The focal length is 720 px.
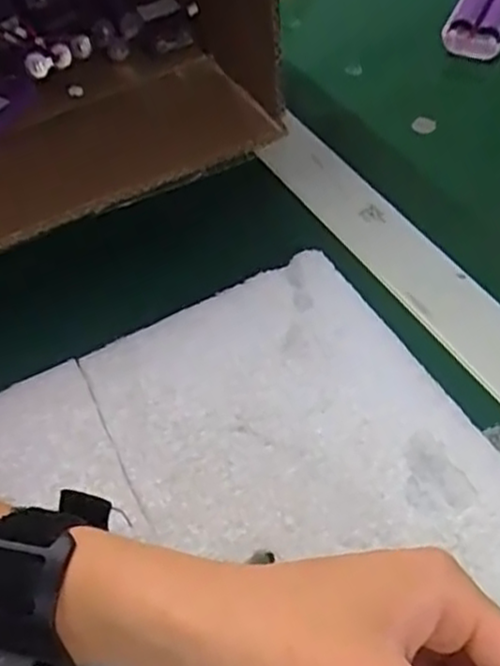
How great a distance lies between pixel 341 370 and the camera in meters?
0.342

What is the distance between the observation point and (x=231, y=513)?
299 millimetres

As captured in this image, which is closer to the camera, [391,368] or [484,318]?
[391,368]

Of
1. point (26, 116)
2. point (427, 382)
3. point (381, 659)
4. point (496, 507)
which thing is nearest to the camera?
point (381, 659)

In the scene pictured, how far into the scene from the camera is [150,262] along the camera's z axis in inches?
16.90

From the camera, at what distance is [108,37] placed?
52.0 cm

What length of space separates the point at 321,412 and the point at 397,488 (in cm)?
4.8

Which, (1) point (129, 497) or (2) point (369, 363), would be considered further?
(2) point (369, 363)

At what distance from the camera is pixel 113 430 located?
1.075ft

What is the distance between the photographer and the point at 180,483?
12.06 inches

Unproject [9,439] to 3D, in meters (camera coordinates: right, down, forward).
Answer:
(-0.110, 0.049, 0.324)

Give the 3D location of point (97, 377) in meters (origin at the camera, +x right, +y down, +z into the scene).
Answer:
(-0.074, 0.022, 0.348)

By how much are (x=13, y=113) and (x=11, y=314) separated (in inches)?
5.84

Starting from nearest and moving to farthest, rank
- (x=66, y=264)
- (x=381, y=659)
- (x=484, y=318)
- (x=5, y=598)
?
(x=381, y=659) < (x=5, y=598) < (x=484, y=318) < (x=66, y=264)

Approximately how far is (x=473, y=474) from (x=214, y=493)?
0.365 ft

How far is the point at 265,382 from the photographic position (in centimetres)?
34.0

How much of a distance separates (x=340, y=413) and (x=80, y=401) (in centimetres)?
12.0

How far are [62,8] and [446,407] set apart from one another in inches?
15.14

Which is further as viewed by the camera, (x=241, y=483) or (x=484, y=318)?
(x=484, y=318)

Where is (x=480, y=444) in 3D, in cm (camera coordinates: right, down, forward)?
(10.1, 4.9, 31.5)

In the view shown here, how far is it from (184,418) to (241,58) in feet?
1.136

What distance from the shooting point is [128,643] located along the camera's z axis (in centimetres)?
21.3

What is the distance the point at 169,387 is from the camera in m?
0.338
